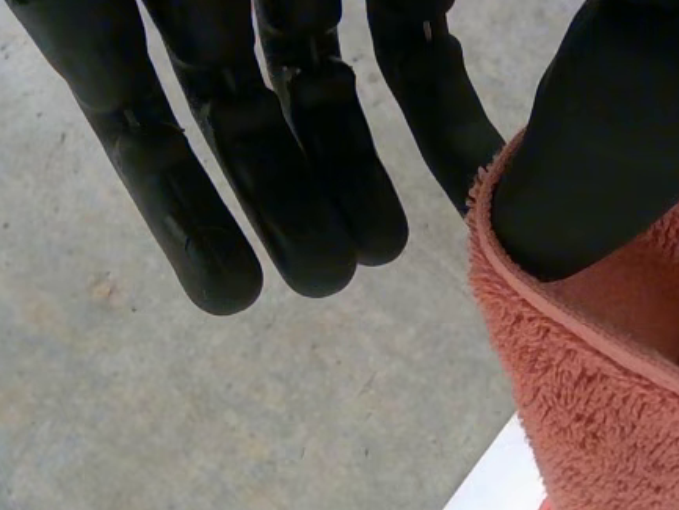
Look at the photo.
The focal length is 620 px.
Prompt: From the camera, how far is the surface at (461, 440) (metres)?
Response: 0.635 metres.

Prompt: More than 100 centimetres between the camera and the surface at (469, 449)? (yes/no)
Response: No.

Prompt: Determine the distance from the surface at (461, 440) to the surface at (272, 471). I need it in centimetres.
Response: 20.0 centimetres.

